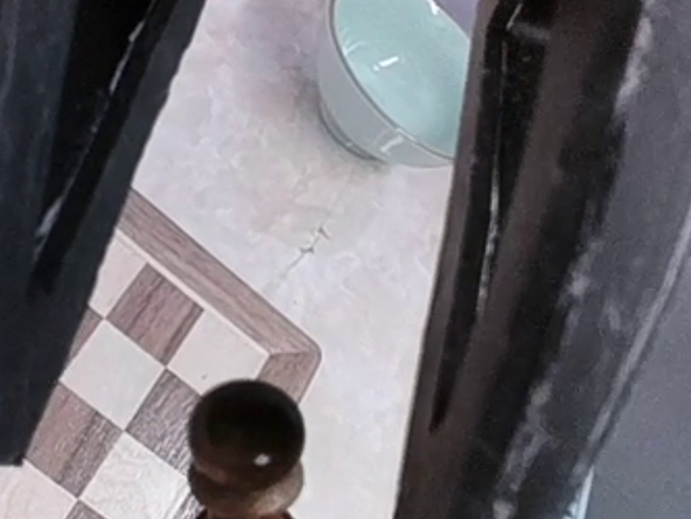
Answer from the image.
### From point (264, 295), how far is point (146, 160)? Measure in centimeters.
8.4 cm

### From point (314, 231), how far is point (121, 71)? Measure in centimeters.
29.3 cm

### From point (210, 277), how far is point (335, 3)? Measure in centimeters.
15.9 cm

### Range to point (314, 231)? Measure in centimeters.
37.3 cm

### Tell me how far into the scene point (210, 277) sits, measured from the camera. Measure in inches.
11.6 in

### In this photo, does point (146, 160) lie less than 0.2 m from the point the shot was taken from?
no

